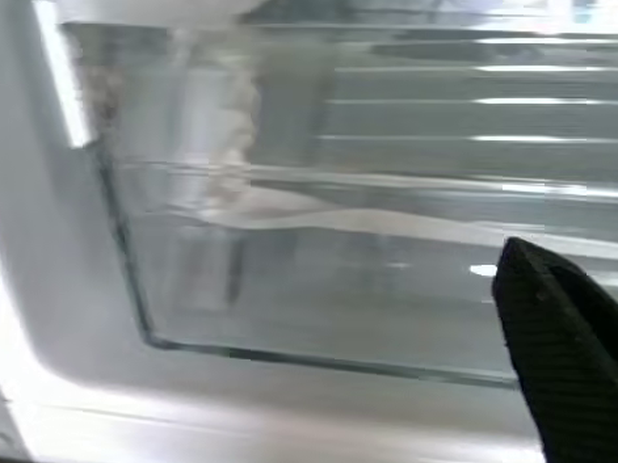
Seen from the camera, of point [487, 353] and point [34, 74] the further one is point [487, 353].
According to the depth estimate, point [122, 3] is 19.5cm from the camera.
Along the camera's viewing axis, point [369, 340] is 25.9cm out.
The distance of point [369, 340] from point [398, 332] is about 0.9cm.
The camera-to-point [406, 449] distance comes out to 26.5cm.
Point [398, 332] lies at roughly 25.7cm from the camera.
